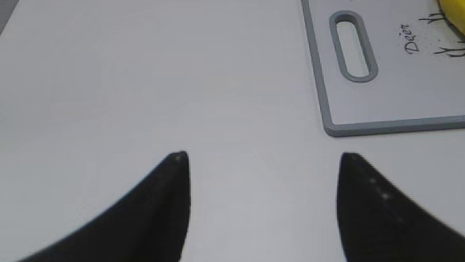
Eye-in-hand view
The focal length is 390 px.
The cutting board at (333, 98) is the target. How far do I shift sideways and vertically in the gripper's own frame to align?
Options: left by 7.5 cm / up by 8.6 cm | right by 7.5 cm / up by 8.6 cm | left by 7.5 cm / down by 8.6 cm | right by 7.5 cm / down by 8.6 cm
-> right by 7.5 cm / down by 8.6 cm
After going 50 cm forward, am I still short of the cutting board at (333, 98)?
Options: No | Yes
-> No
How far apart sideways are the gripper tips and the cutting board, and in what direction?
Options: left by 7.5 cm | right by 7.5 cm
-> right by 7.5 cm
